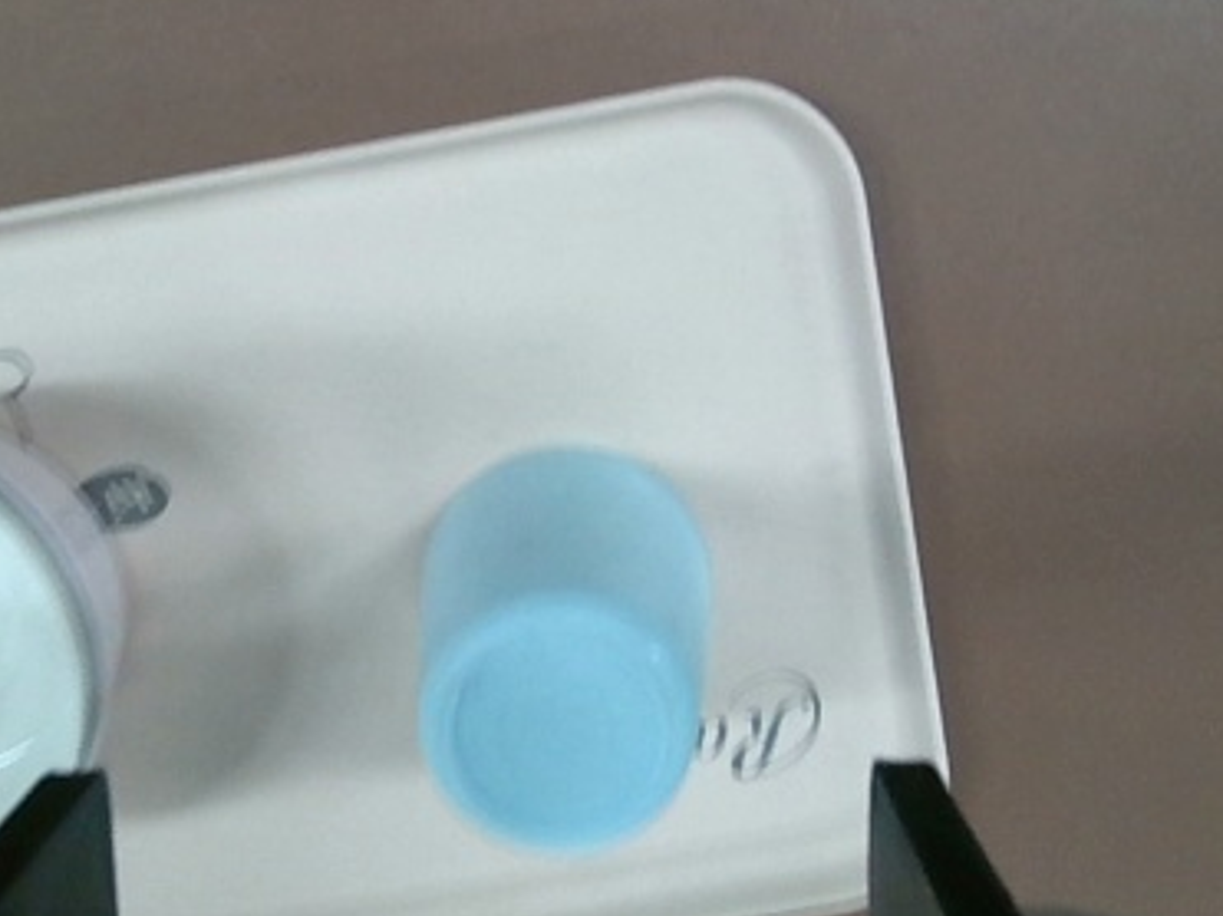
### For a 10cm opening, is the light blue cup at (571, 574) narrow enough?
yes

### Depth of the light blue cup at (571, 574) from the viewer in centimetres?
26.5cm

